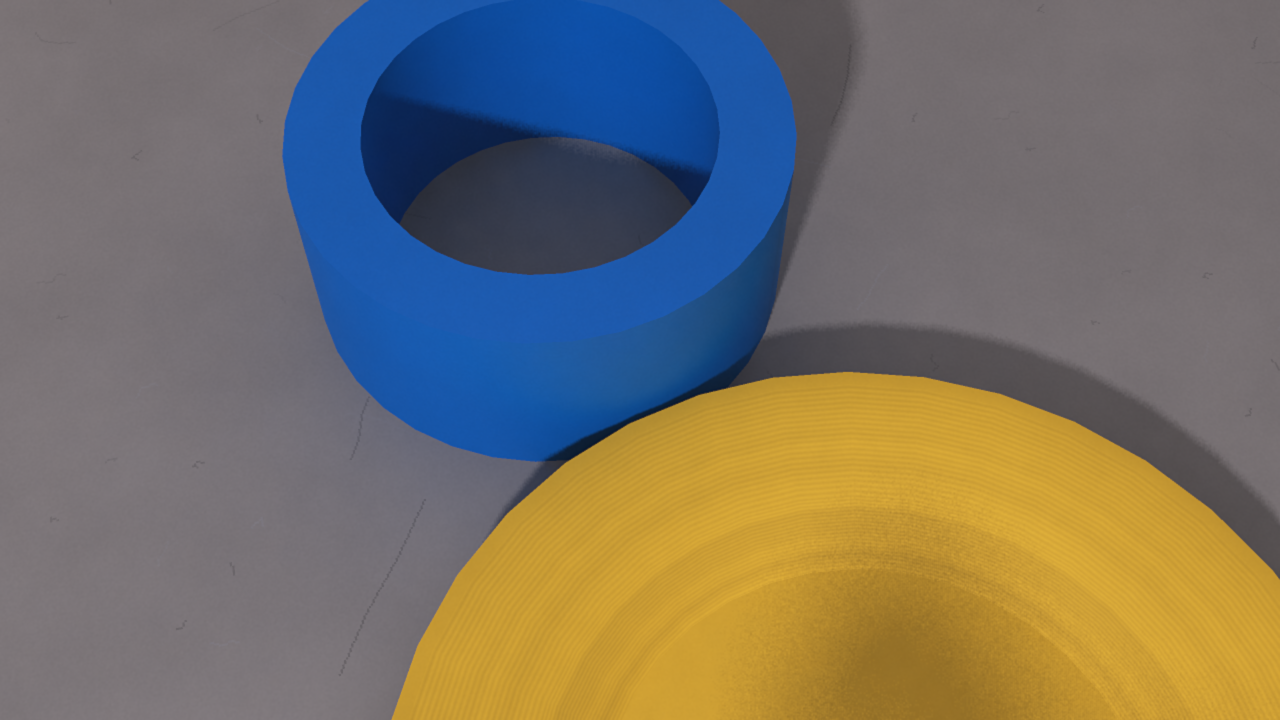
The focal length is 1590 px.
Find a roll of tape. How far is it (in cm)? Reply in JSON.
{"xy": [540, 331], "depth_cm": 30.9}
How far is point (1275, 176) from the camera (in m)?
0.392
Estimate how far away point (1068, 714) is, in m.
0.314
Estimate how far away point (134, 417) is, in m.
0.353
